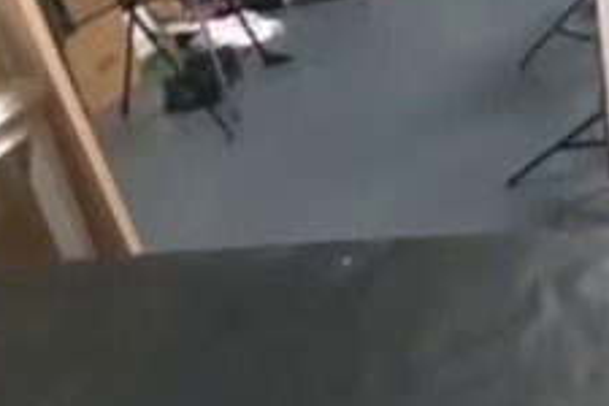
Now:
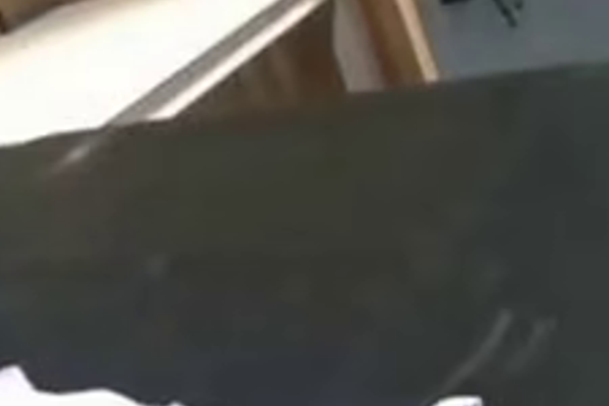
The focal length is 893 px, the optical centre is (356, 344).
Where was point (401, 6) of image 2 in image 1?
[89, 152]
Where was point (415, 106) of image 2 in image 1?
[55, 282]
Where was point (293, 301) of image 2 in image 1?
out of view
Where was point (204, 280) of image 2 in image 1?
out of view
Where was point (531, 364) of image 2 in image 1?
out of view
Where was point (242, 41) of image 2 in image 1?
out of view
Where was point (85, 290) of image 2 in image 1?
out of view
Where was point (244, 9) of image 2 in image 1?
out of view
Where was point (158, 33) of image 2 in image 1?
out of view
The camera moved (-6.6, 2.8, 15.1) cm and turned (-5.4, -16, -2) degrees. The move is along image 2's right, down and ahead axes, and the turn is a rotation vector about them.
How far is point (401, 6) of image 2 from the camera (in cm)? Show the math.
In image 1: (89, 152)
Lens distortion: small
Corrected for the turn = (89, 152) rotated by (5.4, 16, 2) degrees = (351, 67)
Shift in y = 67 - 6 = 61 px
Pixels from centre = 67 - 344 = -277 px
Depth = (focal length * move down - pixels from centre * move ahead) / shift = (893 * 2.8 - (-277) * 15.1) / 61 = (2500.4 - (-4182.7)) / 61 = 6683.1 / 61 = 109.6 cm
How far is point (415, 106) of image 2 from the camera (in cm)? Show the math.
In image 1: (55, 282)
Lens distortion: small
Corrected for the turn = (55, 282) rotated by (5.4, 16, 2) degrees = (317, 196)
Shift in x = 317 - 415 = -98 px
Pixels from centre = 317 - 356 = -39 px
Depth = (focal length * move right - pixels from centre * move ahead) / shift = (893 * (-6.6) - (-39) * 15.1) / (-98) = (-5893.8 - (-588.9)) / (-98) = -5304.9 / (-98) = 54.1 cm
